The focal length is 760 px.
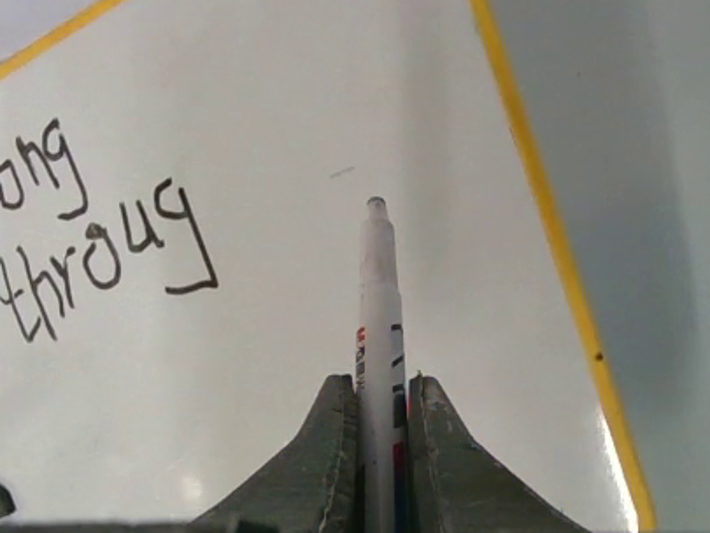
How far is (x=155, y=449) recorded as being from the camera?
0.312 m

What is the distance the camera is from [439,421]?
11.1cm

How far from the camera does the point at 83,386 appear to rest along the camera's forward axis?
314 mm

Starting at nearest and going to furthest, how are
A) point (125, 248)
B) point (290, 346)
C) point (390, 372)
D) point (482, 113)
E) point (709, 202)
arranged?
point (390, 372) → point (482, 113) → point (290, 346) → point (125, 248) → point (709, 202)

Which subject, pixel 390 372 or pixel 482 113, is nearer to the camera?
pixel 390 372

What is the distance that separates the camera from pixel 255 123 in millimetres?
255

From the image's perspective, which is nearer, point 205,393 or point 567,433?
point 567,433

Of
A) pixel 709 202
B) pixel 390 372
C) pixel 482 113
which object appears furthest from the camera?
pixel 709 202

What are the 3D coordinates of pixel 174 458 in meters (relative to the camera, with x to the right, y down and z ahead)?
(-0.074, 0.079, 0.310)

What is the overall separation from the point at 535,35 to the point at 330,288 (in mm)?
280

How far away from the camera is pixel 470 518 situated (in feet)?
0.253

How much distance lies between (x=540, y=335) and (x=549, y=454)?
4.3cm

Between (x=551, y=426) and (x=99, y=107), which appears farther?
(x=99, y=107)

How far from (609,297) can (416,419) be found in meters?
0.279

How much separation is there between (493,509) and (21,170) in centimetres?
27.0

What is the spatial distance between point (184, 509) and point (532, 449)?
0.157m

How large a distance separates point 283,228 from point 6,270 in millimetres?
131

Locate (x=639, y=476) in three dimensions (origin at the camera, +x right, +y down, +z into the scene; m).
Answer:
(0.092, 0.068, 0.237)

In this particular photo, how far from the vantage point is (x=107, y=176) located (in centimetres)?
28.3

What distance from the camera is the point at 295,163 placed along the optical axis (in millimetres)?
249

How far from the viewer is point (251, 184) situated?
25.6 centimetres

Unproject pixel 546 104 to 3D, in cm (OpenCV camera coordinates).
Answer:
(11.0, -9.3, 43.4)

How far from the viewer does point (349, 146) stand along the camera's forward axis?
248mm
